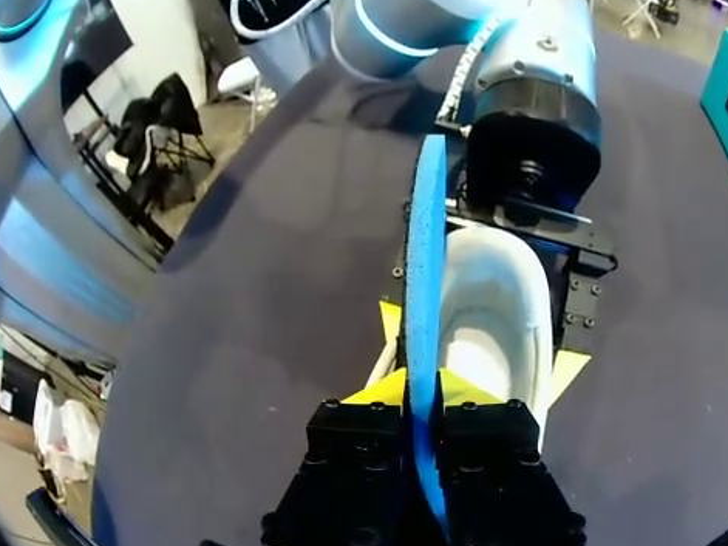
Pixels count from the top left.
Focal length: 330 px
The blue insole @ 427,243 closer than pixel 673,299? yep
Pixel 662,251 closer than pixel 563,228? nope
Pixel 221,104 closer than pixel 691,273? nope
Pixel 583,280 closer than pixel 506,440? nope
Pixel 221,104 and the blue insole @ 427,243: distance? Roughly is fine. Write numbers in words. two thousand nine hundred sixty-four millimetres
